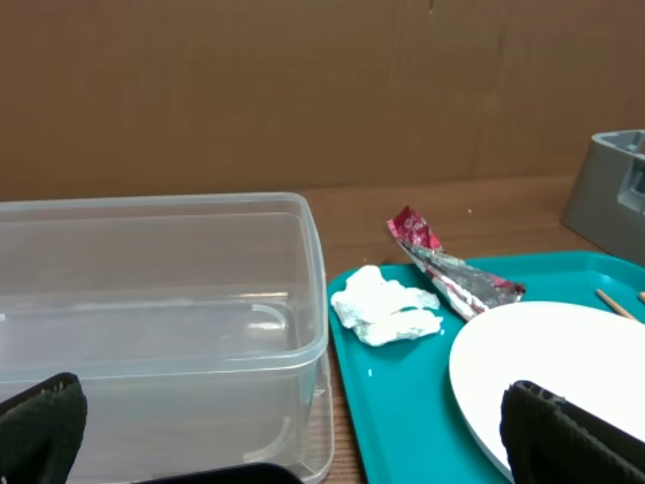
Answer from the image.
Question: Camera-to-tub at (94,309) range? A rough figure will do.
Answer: 371 mm

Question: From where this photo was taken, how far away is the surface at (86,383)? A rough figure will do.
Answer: 188 mm

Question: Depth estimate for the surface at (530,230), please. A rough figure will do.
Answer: 524 mm

